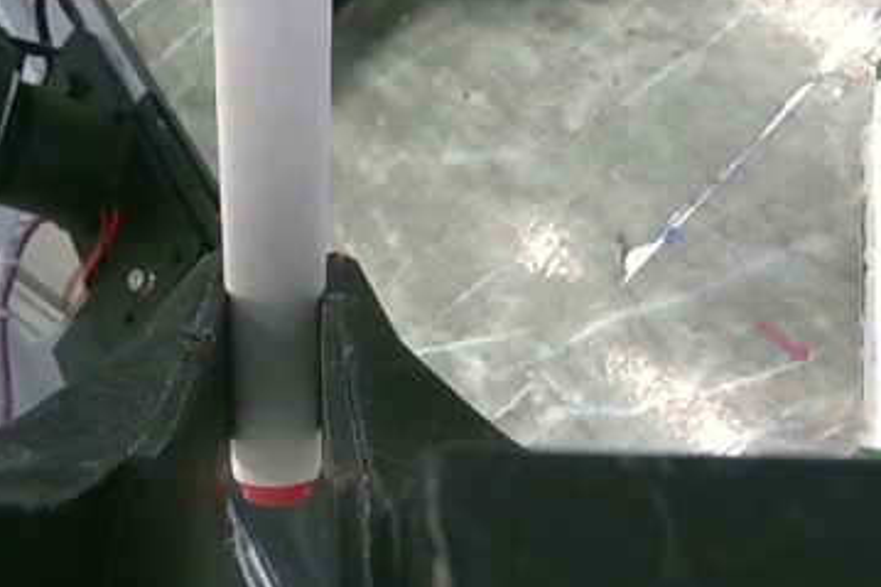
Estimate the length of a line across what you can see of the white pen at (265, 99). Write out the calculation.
Real size ~ 1.3 cm
Edge pixels: (217, 99), (330, 99)
Apparent size = 330 - 217 = 113 px
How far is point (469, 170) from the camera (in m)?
0.361
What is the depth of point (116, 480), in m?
0.063
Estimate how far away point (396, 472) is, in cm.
7.1
